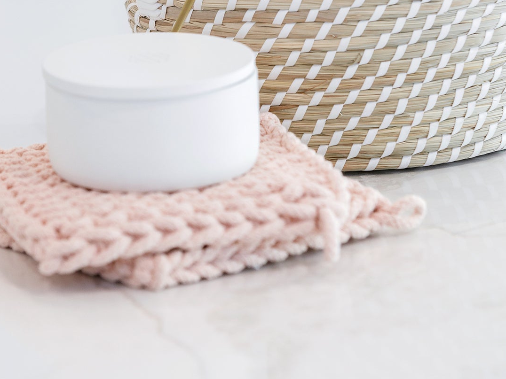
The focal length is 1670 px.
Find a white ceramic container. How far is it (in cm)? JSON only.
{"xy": [151, 111], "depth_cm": 94.4}
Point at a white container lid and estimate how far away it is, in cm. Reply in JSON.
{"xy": [149, 66], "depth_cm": 97.8}
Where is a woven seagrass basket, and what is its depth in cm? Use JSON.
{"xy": [377, 39], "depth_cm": 104.5}
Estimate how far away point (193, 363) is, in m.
0.894
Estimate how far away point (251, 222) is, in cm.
95.0
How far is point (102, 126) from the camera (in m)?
0.955
